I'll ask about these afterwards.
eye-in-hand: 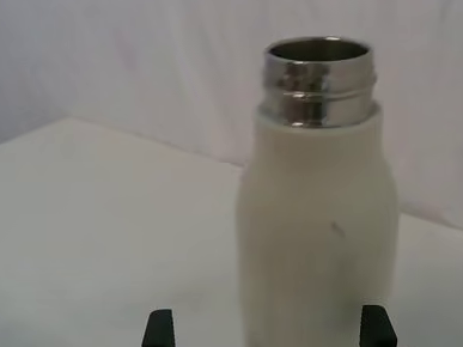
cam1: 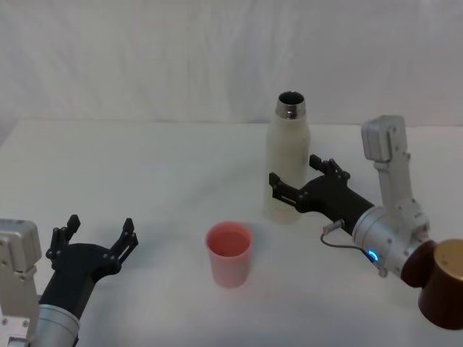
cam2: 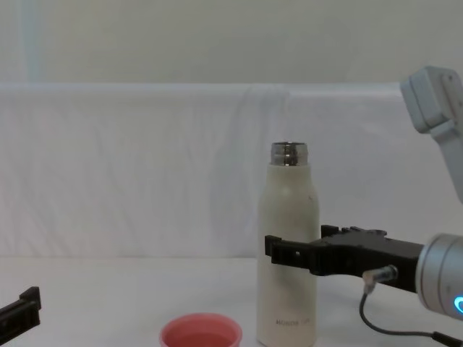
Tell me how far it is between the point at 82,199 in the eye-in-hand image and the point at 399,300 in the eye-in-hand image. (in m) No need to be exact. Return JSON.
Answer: {"value_m": 0.35}
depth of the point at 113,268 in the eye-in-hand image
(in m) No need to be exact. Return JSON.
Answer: {"value_m": 0.42}
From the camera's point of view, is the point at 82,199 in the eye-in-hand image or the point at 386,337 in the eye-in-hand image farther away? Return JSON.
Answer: {"value": "point at 82,199 in the eye-in-hand image"}
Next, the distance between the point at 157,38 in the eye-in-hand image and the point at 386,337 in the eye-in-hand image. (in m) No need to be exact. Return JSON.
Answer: {"value_m": 0.47}
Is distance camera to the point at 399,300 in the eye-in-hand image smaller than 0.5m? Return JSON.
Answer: {"value": true}
